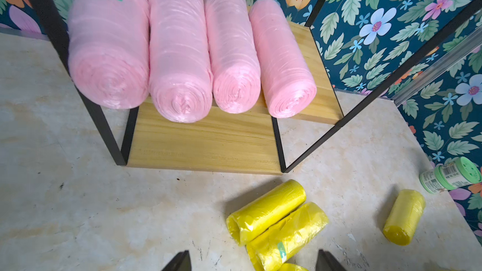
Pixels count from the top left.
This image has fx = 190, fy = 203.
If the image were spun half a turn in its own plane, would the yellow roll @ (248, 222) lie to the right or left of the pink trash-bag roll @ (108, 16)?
left
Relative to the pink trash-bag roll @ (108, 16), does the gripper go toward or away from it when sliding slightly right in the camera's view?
away from
